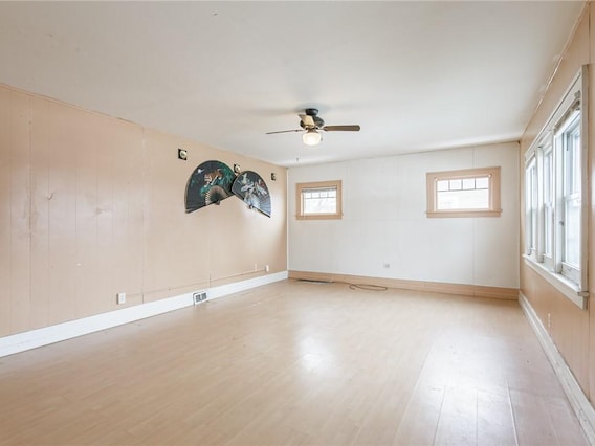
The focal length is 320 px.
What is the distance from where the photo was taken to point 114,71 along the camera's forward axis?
284 cm

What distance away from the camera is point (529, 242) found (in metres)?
4.59

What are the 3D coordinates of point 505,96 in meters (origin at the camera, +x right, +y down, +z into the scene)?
(2.24, -1.36, 3.58)

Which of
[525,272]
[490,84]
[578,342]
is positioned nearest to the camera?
[578,342]

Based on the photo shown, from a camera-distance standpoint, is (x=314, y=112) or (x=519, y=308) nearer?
(x=314, y=112)

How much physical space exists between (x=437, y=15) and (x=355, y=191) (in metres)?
4.82

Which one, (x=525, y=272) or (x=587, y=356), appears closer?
(x=587, y=356)

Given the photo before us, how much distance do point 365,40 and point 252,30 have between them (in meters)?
0.84

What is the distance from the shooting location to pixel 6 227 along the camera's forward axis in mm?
3055

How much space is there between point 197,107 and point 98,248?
6.87ft

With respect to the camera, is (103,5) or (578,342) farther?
(578,342)

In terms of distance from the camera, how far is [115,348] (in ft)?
10.8

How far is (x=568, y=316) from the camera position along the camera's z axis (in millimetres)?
2599

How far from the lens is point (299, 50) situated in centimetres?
256

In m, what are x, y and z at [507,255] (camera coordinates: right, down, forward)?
(3.51, 0.55, 5.55)

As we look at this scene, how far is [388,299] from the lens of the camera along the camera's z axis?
5.46 m

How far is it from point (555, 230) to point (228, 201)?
15.3 ft

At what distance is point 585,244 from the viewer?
2.12m

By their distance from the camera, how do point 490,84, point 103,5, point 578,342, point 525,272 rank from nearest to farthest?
point 103,5, point 578,342, point 490,84, point 525,272

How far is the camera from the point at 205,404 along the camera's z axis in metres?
2.25

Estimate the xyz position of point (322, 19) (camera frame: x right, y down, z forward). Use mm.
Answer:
(162, -1371, 2180)

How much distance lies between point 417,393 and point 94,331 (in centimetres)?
357

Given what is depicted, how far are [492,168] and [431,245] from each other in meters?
1.67
